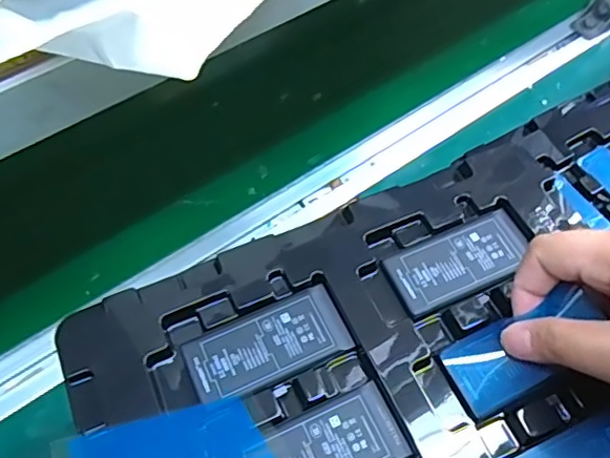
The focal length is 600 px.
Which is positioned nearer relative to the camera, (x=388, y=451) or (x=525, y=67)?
(x=388, y=451)

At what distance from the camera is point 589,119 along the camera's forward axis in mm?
519

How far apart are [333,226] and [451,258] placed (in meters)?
0.065

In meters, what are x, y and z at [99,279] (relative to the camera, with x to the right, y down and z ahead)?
(-0.161, 0.040, 0.466)

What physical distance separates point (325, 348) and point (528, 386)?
0.095 metres

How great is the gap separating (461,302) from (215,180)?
303mm

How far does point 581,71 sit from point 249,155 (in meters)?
0.346

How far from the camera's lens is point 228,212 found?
506mm

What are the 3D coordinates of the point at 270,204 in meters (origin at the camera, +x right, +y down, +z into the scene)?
(-0.029, -0.021, 0.507)

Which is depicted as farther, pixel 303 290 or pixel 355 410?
pixel 303 290

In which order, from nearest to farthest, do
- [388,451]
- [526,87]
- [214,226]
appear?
[388,451], [214,226], [526,87]

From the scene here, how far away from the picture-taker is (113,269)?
472 mm

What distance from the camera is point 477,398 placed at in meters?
0.276

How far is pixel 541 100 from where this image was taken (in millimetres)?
578

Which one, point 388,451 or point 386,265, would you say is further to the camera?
point 386,265

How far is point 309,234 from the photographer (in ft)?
1.041

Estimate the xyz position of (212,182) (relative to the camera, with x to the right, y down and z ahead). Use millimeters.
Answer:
(-84, -42, 540)

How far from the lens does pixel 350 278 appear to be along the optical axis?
302 mm

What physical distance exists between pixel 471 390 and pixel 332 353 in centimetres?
6.7

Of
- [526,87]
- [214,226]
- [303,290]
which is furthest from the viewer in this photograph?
[526,87]

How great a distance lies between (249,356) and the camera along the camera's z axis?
0.934 ft

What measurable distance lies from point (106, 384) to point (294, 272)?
0.104 metres

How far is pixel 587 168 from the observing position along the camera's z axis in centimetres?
49.4
